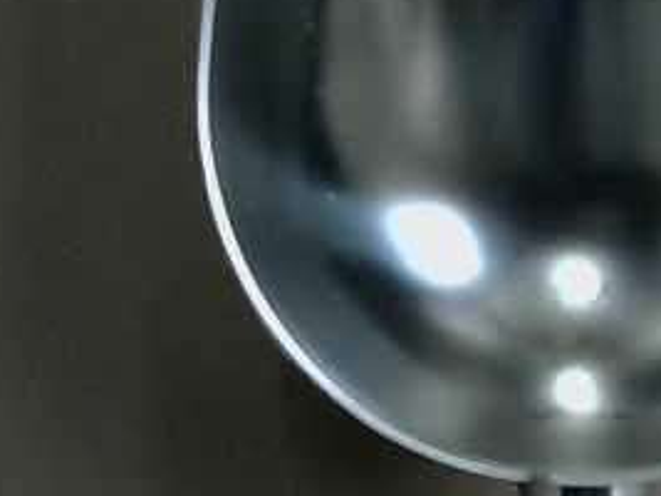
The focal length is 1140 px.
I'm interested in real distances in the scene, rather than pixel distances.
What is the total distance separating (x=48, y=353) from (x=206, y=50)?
0.08 meters

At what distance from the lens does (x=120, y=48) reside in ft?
0.65

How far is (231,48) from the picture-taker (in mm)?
143

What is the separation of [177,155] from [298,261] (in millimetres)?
60

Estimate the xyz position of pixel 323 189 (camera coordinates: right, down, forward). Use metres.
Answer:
(-0.001, -0.007, 0.141)

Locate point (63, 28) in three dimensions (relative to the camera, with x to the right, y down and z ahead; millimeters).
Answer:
(-44, -37, 199)

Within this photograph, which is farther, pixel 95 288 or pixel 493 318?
pixel 95 288

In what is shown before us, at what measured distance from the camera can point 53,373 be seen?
0.20 meters

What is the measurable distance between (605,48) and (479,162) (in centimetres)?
2.0

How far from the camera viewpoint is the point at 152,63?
19.6 centimetres

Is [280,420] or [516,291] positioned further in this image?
[280,420]

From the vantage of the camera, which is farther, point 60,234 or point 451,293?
point 60,234

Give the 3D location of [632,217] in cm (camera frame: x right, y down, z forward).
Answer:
(3.6, -0.4, 13.4)

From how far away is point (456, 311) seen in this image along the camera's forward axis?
13.8 cm

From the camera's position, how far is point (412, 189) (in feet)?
0.46

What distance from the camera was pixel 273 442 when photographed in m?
0.19

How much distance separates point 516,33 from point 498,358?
1.55 inches

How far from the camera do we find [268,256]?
14.1cm

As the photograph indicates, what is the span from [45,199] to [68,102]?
0.02 m

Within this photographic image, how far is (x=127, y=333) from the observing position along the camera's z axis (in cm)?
19.5
